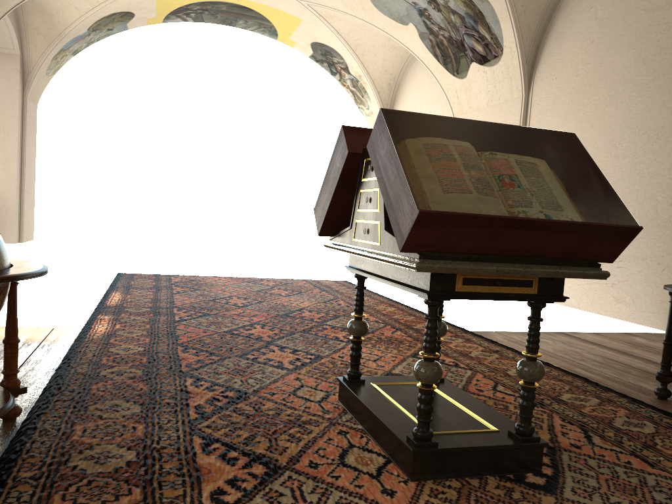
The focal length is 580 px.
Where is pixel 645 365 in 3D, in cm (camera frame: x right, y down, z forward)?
(335, 111, 629)

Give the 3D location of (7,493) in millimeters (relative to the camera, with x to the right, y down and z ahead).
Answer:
(-1485, 1041, 2631)

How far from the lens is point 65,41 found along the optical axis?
16.6 metres

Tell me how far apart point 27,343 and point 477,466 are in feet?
14.2

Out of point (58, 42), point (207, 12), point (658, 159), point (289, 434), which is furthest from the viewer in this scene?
point (207, 12)

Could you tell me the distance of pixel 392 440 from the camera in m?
3.30

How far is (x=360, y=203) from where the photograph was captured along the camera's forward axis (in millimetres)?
3653

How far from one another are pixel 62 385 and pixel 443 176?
314cm

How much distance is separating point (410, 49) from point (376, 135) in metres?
13.4

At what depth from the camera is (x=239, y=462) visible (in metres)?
3.13

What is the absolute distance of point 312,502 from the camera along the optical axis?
2741mm

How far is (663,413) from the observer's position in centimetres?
452

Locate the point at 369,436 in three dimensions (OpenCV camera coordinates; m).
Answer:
(0.21, 1.08, 3.63)

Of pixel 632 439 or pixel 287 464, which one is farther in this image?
pixel 632 439

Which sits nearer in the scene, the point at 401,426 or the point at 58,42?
the point at 401,426

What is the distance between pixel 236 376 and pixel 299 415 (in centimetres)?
100

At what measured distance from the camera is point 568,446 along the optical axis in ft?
12.1

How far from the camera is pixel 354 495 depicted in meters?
2.84

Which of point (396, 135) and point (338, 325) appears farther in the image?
point (338, 325)

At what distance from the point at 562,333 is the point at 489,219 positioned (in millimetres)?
5860

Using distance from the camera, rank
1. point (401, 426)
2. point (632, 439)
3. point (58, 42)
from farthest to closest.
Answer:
point (58, 42), point (632, 439), point (401, 426)

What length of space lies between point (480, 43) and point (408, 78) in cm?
573

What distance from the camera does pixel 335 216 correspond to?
4092 millimetres
